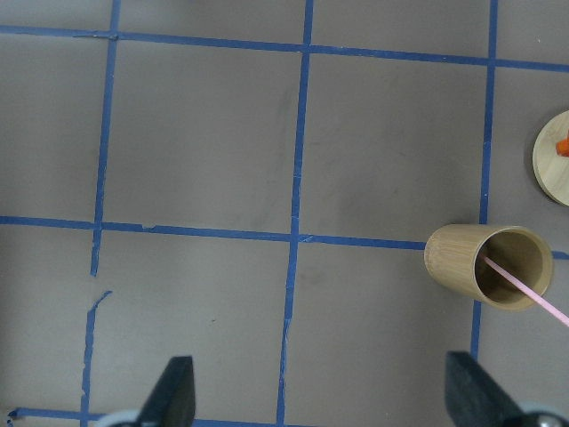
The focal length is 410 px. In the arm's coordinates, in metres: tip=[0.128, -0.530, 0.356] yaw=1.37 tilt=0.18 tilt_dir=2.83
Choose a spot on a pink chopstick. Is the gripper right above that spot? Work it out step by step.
Pink chopstick: at (554, 311)
Where the gripper would land: (291, 279)
Error right in the picture: about 0.234 m
Error up in the picture: about -0.022 m
Picture right, in the arm's axes = (cos(yaw), sin(yaw)) = (cos(1.37), sin(1.37)) = (0.199, 0.980)
Picture up, in the arm's axes = (-sin(yaw), cos(yaw)) = (-0.980, 0.199)
Move = error right * picture right + error up * picture up = 0.234 * (0.199, 0.980) + (-0.022) * (-0.980, 0.199) = (0.068, 0.225) m
New position = tip + move = (0.128, -0.530) + (0.068, 0.225) = (0.196, -0.305) m
Length of the move = sqrt(0.068^2 + 0.225^2) = 0.235 m
Lined up (within 0.02 m)? 0.235 >= 0.02, so no
